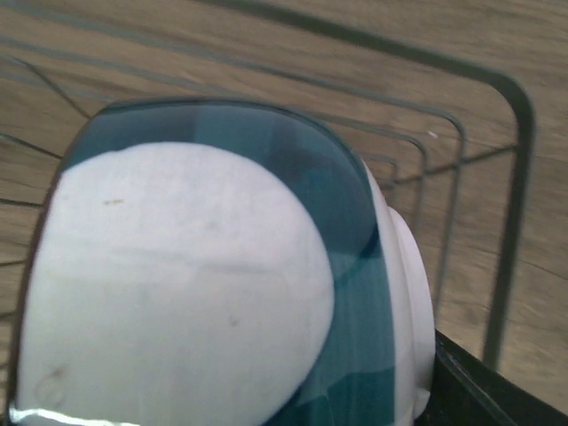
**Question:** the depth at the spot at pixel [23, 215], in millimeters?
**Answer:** 232 millimeters

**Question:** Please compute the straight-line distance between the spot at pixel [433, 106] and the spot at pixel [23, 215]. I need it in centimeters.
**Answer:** 30.8 centimeters

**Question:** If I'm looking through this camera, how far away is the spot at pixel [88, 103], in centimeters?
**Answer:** 24.2 centimeters

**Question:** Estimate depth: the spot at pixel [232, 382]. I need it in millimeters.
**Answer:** 54 millimeters

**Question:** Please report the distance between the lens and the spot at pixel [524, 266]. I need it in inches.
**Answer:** 10.5 inches

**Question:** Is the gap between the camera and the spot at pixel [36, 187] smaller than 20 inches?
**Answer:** Yes

